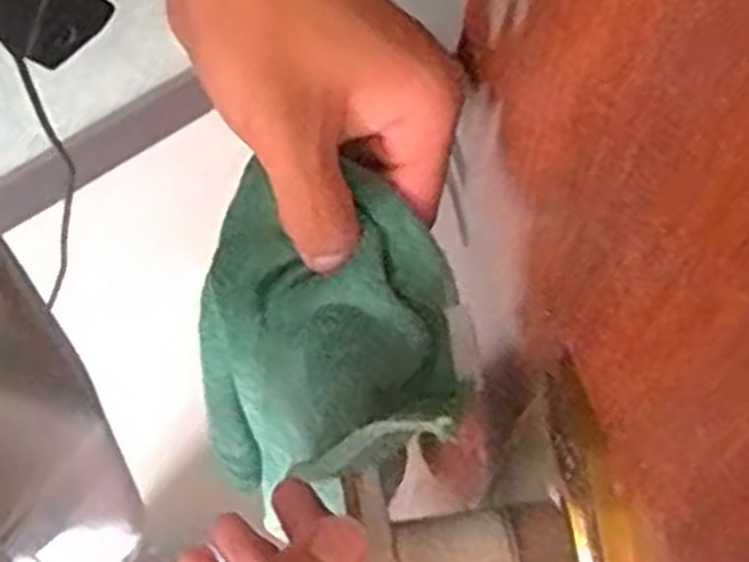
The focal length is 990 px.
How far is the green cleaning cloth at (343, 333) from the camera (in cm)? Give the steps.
Edge pixels: (343, 161), (340, 514)
Physical size ≈ 11.5 cm
Size in the image = √((343 - 340)² + (514 - 161)²) = 353 px
Distance = focal length · physical size / size in the image = 990 · 11.5 / 353 = 32.3 cm
